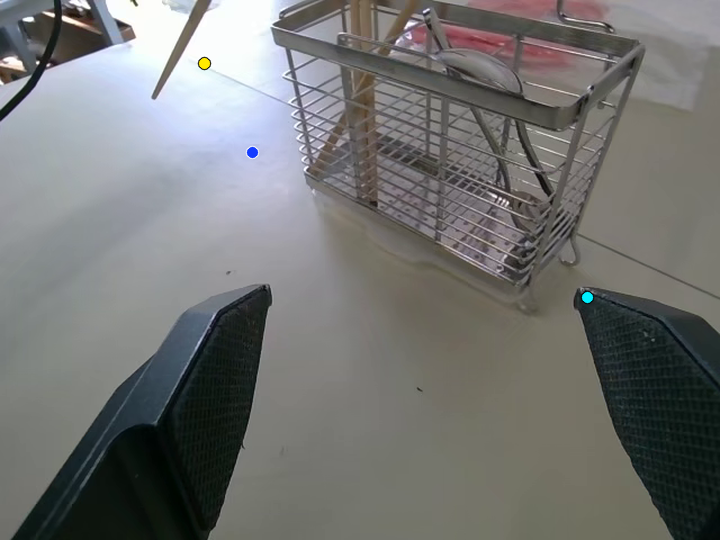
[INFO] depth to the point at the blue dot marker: 43.5cm
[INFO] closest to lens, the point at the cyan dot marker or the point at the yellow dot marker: the point at the cyan dot marker
